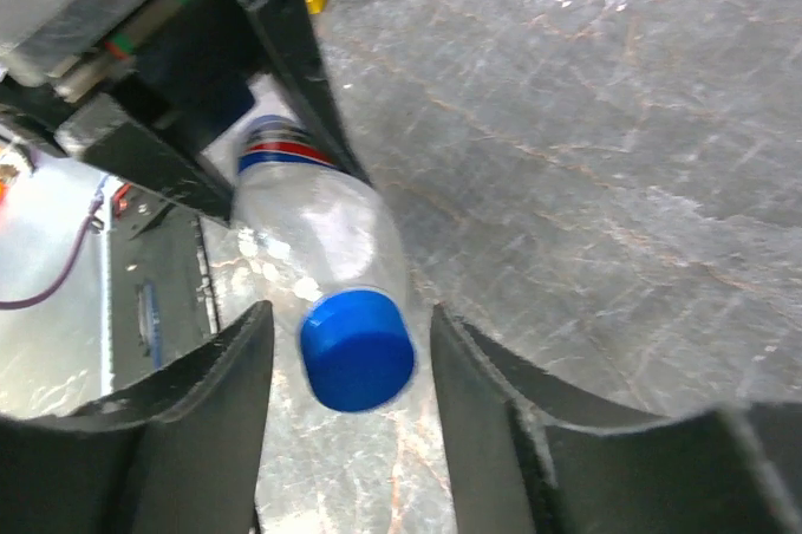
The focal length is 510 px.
If the photo is trimmed a little at a time from the top, which of the bottle seen at (320,245) or the blue cap seen at (358,353) gets cut off first?
Answer:
the bottle
If the picture were mirrored top-to-bottom, would the blue cap seen at (358,353) then sit nearer the top edge than the bottle seen at (320,245)?
Answer:
yes
